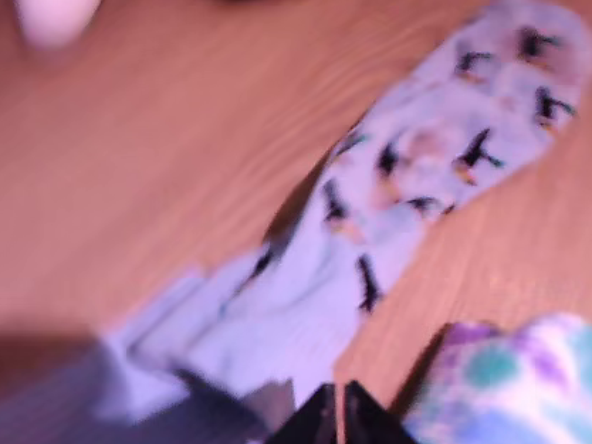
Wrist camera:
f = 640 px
greater camera distance (pixel <75, 220>, pixel <12, 392>) = Pixel <75, 220>
depth at pixel <507, 362> = 8.0 inches
foreground pick, pixel <207, 416> vs pixel <497, 141> = Pixel <207, 416>
true distance pixel <207, 416> to pixel <507, 362> = 3.9 inches
pixel <142, 379> distance from viewpoint = 8.1 inches
